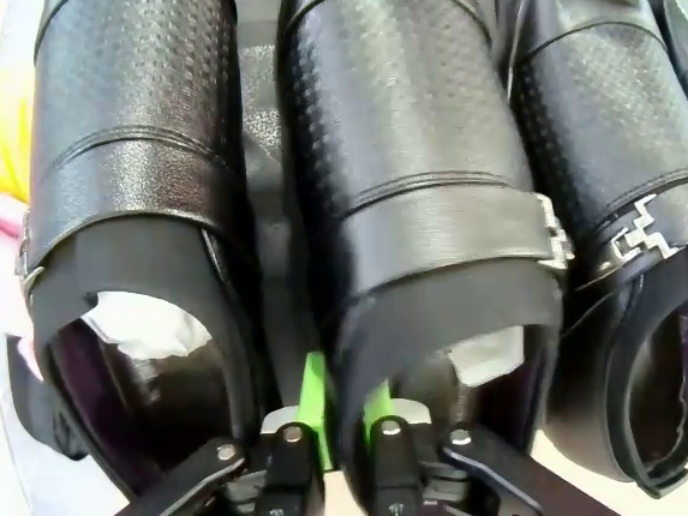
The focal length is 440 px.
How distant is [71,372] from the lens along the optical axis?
0.379ft

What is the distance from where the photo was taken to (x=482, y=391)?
0.131m

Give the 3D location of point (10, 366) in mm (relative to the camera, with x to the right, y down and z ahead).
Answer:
(-659, 214, 663)

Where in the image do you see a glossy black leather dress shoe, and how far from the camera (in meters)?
(419, 193), 0.101 meters

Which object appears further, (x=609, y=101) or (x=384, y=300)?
(x=609, y=101)

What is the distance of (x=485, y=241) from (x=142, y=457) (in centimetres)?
13.8

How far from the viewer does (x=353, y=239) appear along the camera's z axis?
105 millimetres

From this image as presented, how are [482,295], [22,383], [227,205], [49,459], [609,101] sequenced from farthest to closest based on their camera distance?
[49,459] > [22,383] > [609,101] > [227,205] > [482,295]

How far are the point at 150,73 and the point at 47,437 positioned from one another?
2.774 ft

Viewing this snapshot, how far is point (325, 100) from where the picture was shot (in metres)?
0.115

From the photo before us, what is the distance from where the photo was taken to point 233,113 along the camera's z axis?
0.419 feet

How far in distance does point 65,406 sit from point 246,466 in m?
0.067

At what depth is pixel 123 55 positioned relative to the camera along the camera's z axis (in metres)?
0.105

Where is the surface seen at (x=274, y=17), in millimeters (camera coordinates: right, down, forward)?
(-29, -102, 163)

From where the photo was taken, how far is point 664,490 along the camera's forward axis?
0.134 meters

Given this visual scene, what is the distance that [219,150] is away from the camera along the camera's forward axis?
116 millimetres

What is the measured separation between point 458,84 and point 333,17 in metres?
0.042

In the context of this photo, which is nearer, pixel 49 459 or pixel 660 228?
pixel 660 228
